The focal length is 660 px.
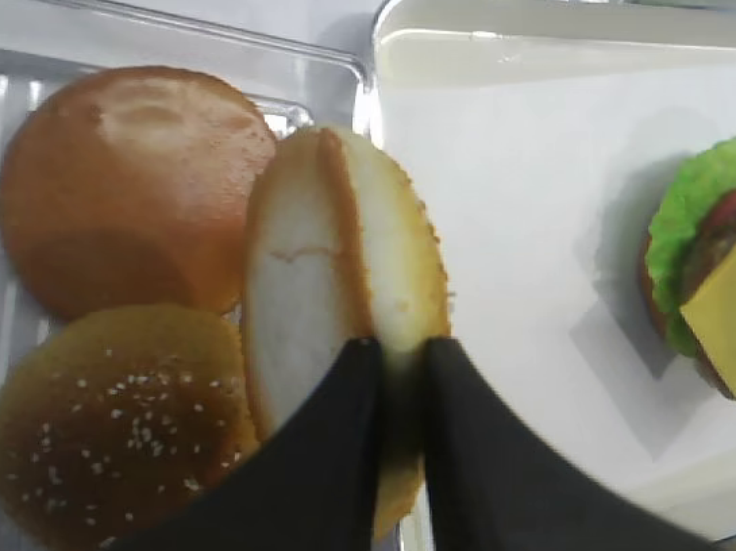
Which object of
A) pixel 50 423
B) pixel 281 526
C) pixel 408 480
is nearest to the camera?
pixel 281 526

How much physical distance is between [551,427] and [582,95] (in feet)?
0.52

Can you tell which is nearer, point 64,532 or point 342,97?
point 64,532

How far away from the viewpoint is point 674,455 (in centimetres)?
33.5

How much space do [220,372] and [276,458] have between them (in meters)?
0.14

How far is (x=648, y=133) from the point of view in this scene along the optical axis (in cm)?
32.6

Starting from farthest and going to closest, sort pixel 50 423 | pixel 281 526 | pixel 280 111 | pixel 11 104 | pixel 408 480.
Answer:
pixel 280 111 > pixel 11 104 > pixel 50 423 > pixel 408 480 > pixel 281 526

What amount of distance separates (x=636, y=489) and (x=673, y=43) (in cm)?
22.4

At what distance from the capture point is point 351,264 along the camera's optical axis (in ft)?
0.37

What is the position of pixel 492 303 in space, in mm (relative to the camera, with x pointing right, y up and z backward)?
(57, -13, -299)

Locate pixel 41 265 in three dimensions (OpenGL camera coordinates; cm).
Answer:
(-10.5, 0.3, -21.9)

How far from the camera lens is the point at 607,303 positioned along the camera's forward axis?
0.32 metres

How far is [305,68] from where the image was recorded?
268 millimetres

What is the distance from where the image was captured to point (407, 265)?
11.4 cm

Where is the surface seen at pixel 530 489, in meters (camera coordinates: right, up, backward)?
(0.017, -0.022, -0.070)

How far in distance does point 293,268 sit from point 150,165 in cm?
11.6

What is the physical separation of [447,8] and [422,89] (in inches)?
1.37

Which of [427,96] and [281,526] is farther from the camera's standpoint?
[427,96]

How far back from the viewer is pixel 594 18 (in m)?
0.30

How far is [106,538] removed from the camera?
20.8 centimetres

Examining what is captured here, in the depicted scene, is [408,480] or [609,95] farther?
[609,95]

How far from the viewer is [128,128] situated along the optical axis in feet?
0.74

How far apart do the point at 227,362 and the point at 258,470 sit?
0.14m
